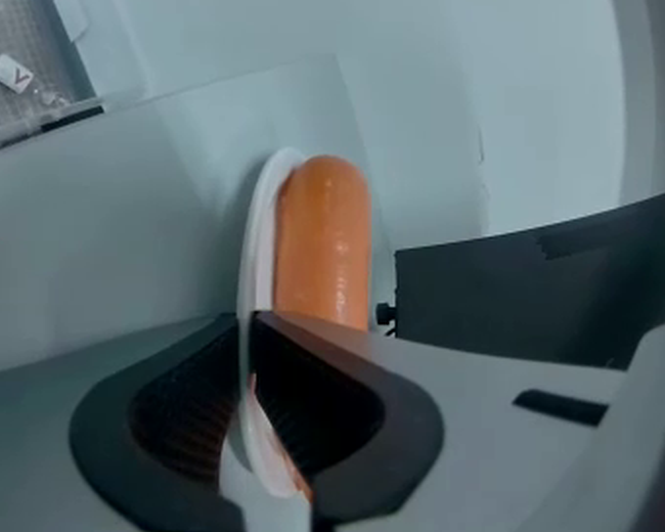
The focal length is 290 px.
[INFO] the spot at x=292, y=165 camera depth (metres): 0.150
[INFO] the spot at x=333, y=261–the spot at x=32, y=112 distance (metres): 0.844
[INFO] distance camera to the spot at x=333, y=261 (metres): 0.133
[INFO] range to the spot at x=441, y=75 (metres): 0.474
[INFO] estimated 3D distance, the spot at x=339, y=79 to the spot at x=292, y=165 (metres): 0.402
